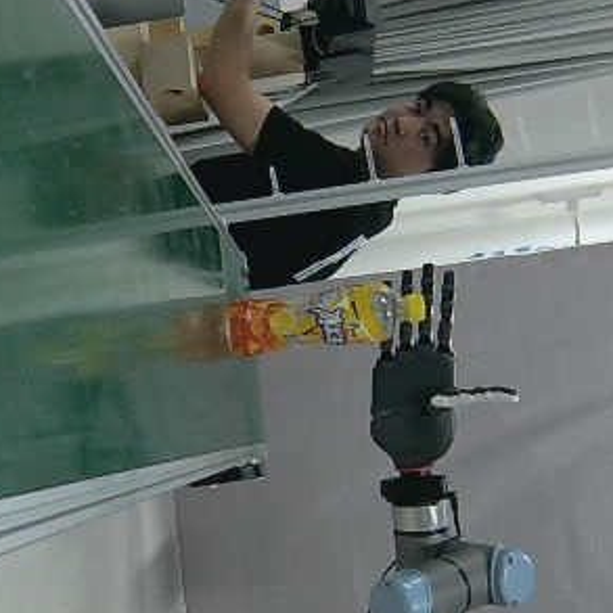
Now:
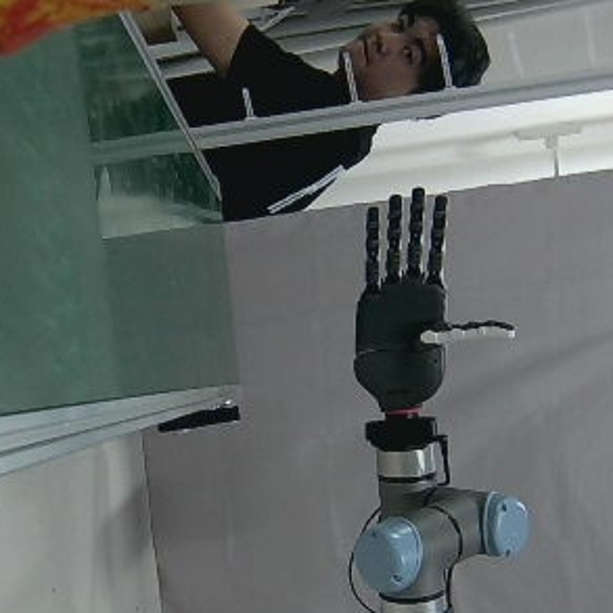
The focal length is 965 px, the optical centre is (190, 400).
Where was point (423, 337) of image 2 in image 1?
[434, 401]
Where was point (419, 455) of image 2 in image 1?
[431, 510]
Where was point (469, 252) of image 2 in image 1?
[481, 319]
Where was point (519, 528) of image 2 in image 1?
[525, 580]
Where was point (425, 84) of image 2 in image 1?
[440, 164]
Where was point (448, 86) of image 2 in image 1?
[462, 165]
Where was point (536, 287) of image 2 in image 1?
[546, 352]
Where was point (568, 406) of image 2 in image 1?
[578, 465]
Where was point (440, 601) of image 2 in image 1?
out of view
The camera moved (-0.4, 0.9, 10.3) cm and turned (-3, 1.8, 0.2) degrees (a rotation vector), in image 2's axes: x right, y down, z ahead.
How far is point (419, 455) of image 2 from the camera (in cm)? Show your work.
In image 1: (431, 510)
Lens distortion: small
With the camera's turn undone = (431, 510) rotated by (3, -1.8, -0.2) degrees = (398, 458)
Shift in x = 398 - 419 = -21 px
Pixels from centre = 398 - 190 = 208 px
Depth = (focal length * move right - pixels from centre * move ahead) / shift = (965 * (-0.4) - 208 * 10.3) / (-21) = (-386 - 2142.4) / (-21) = -2528.4 / (-21) = 120.4 cm
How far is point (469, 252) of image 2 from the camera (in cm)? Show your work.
In image 1: (481, 319)
Lens distortion: small
With the camera's turn undone = (481, 319) rotated by (3, -1.8, -0.2) degrees = (449, 268)
Shift in x = 449 - 469 = -20 px
Pixels from centre = 449 - 190 = 259 px
Depth = (focal length * move right - pixels from centre * move ahead) / shift = (965 * (-0.4) - 259 * 10.3) / (-20) = (-386 - 2667.7) / (-20) = -3053.7 / (-20) = 152.7 cm
